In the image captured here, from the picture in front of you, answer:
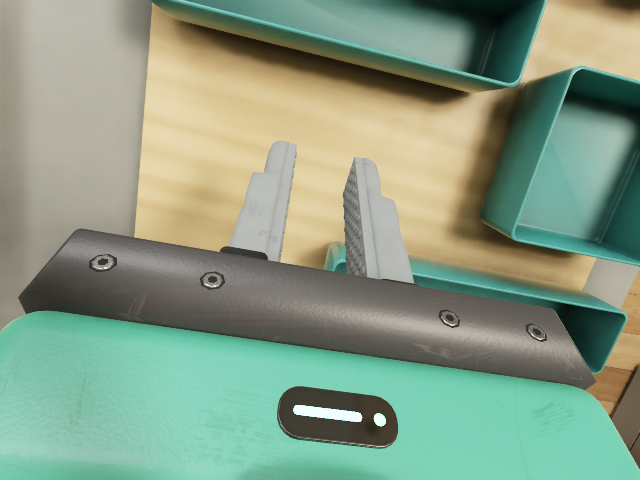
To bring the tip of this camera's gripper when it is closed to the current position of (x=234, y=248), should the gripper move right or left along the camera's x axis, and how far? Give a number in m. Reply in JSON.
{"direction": "left", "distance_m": 0.023}

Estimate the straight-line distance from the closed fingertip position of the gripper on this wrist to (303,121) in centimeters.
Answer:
8.6

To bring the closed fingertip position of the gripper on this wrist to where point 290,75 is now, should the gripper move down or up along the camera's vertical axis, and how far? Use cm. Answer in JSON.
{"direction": "up", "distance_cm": 7.1}

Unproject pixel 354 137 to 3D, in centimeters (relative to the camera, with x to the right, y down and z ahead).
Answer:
(2.3, -6.8, 23.8)

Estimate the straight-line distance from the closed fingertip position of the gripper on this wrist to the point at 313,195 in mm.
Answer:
86

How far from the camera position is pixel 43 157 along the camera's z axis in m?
0.239

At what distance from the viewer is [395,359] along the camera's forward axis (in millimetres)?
70

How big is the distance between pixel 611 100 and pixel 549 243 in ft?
0.341

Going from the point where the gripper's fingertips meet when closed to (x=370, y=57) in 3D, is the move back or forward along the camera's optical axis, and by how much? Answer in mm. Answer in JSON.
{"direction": "forward", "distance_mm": 33}

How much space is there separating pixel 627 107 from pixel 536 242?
11.6 cm

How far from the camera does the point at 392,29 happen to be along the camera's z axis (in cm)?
21.9

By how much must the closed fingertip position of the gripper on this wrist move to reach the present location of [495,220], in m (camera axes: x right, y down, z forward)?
(0.113, 0.019, 0.073)

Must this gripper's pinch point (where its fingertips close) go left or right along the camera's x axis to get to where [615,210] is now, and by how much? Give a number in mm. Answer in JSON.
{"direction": "right", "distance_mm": 210}

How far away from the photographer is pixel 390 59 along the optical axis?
189mm

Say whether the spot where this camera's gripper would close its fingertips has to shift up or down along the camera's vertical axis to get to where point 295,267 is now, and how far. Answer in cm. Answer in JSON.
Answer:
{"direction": "down", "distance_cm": 3.8}

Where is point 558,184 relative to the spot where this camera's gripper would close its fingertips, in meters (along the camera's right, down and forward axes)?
(0.166, -0.007, 0.090)

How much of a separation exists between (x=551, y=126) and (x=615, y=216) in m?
0.111

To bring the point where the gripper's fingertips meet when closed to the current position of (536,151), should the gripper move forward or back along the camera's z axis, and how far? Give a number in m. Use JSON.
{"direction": "forward", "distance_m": 0.045}

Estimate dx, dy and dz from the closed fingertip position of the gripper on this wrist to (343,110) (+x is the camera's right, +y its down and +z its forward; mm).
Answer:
(15, -52, 71)

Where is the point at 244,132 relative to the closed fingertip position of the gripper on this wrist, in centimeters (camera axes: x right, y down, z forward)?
(-4.9, -3.8, 7.2)
